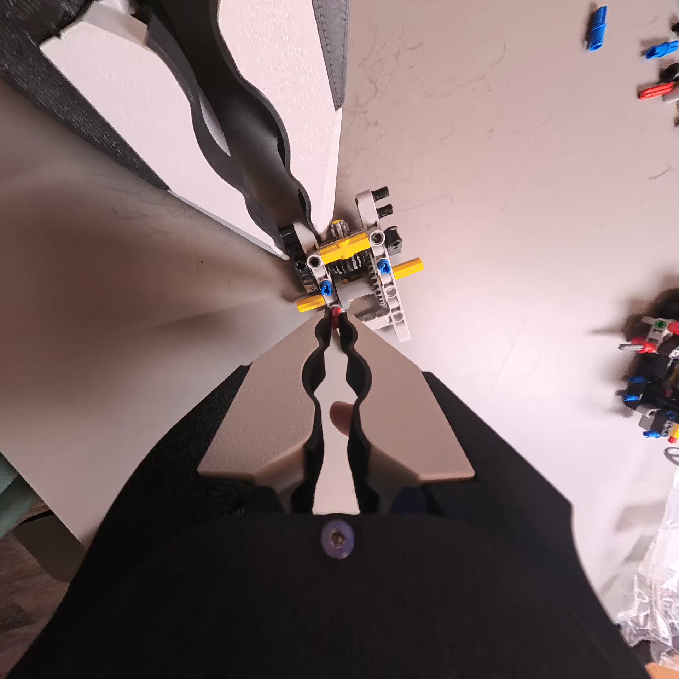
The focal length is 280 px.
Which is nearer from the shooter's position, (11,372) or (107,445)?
(11,372)

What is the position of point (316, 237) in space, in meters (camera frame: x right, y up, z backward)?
(-0.012, 0.052, -0.144)

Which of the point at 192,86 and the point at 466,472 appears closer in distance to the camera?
the point at 466,472

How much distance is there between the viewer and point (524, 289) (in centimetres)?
18.7

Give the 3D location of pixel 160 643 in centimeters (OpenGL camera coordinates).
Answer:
(-2.4, -4.1, -3.9)

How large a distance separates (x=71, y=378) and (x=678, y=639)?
55.9cm

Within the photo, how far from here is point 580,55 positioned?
147 millimetres

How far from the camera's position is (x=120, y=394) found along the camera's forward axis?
176 millimetres

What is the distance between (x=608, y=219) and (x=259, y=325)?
227 millimetres

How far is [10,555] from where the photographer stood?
1.100 meters

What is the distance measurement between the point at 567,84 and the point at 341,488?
0.288 meters

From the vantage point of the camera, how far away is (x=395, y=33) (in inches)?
5.28

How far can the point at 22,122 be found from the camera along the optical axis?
128mm

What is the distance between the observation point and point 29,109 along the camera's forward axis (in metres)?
0.126

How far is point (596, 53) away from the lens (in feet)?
0.483

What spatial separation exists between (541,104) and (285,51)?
149mm

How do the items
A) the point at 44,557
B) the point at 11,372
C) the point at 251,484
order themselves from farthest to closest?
the point at 44,557
the point at 11,372
the point at 251,484
